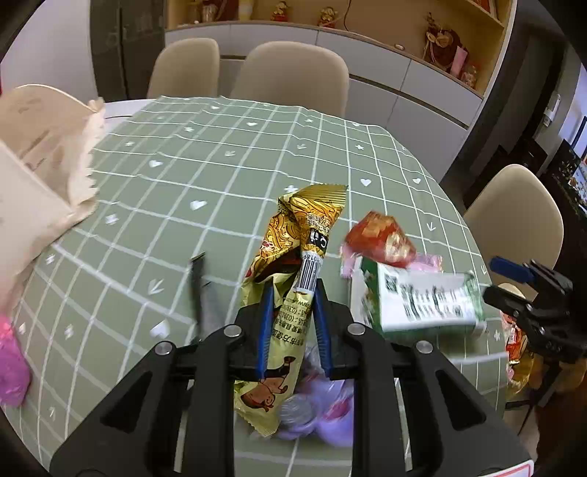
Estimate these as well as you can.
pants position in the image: can't see any pants
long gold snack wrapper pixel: 301,235
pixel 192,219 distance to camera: 8.3 inches
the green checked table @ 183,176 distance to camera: 9.7 inches
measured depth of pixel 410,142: 37.3 inches
